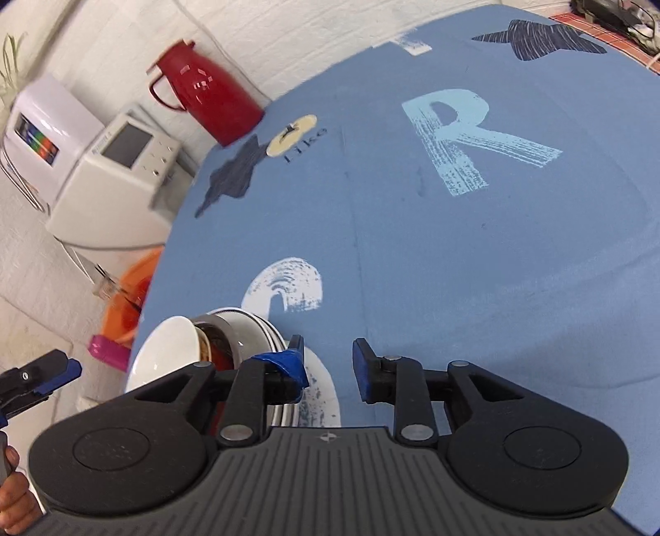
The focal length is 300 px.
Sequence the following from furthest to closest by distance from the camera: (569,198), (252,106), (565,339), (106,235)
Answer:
(106,235)
(252,106)
(569,198)
(565,339)

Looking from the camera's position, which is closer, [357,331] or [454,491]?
[454,491]

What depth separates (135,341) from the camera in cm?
43.1

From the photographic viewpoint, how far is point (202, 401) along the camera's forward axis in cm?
7.5

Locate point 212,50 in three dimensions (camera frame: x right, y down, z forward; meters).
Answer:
(-0.285, -0.531, 0.571)

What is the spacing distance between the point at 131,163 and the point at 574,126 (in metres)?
0.829

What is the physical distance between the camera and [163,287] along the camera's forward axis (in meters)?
0.463

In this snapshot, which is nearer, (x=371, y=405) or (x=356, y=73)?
(x=371, y=405)

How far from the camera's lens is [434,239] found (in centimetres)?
23.1

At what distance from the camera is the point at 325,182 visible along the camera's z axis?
0.353 m

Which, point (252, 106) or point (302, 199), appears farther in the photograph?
point (252, 106)

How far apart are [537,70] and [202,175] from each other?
0.696 m

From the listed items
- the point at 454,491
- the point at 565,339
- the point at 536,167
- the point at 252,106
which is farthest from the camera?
the point at 252,106

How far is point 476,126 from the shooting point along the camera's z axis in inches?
10.55

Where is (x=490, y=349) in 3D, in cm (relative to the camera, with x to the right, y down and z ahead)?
(9.9, 5.0, 16.7)

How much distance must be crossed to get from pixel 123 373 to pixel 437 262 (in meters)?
1.088

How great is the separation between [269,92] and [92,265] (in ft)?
2.708

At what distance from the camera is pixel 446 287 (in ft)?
0.675

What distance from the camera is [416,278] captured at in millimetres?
223

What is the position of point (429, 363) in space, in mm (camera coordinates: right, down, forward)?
(64, 61, 185)

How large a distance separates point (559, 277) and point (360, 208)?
193mm

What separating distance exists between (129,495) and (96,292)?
878 millimetres

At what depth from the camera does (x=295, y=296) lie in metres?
0.283
